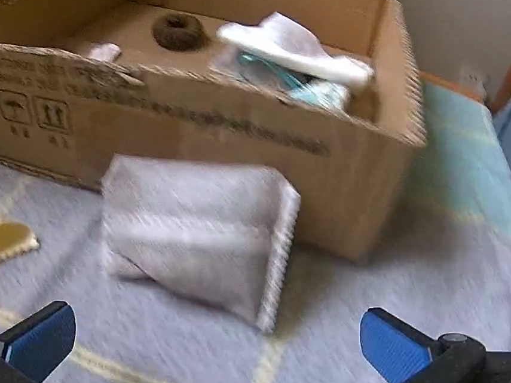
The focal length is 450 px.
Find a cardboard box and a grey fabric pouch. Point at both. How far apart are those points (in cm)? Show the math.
Cardboard box: at (174, 131), depth ≈ 18.9 cm
Grey fabric pouch: at (198, 238), depth ≈ 18.5 cm
Difference in the image plane ≈ 4.7 cm
Depth difference = 18.9 − 18.5 = 0.4 cm
Total distance = √(difference in the image plane² + depth difference²) = √(4.7² + 0.4²) = 4.7 cm
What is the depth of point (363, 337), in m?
0.131
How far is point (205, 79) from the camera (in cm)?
16.9
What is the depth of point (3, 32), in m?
0.251
